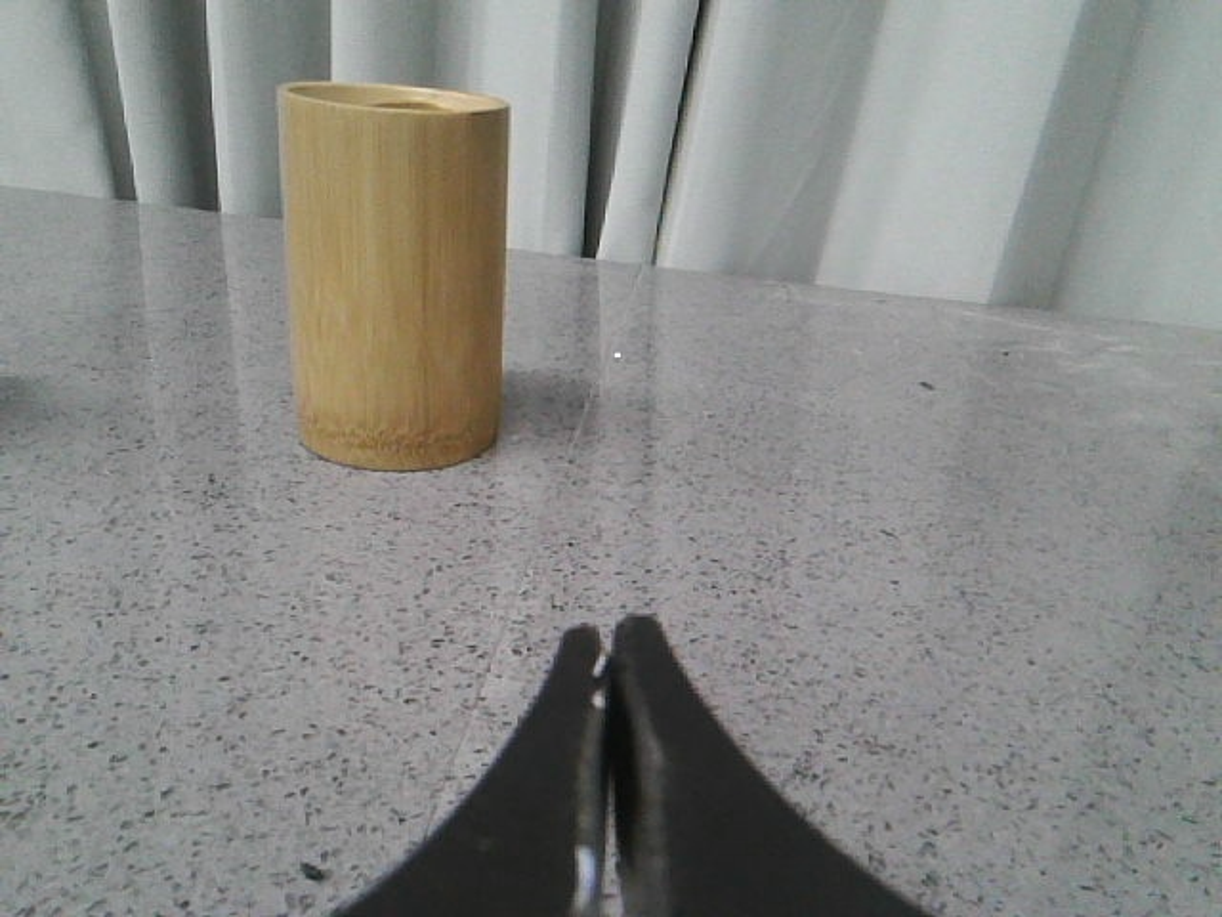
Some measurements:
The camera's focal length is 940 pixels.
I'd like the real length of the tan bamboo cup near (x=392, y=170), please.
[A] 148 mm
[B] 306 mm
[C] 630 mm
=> [A] 148 mm
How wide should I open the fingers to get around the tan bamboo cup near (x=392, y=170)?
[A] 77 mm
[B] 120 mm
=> [A] 77 mm
